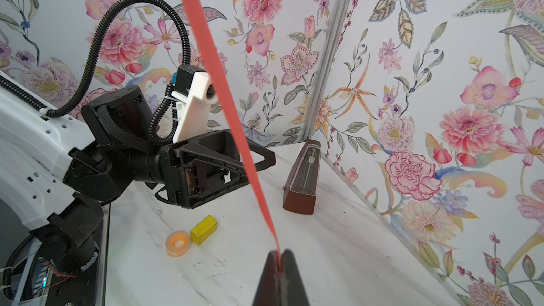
If the image were rotated 180 degrees in its own plane, which side of the dark brown metronome would the small yellow block near 202,231 be on, left or right?
A) left
B) right
B)
If the dark brown metronome were spun around to face directly toward the small yellow block near 202,231, which side of the picture would it be facing, right or left?
A) right
B) left
B)
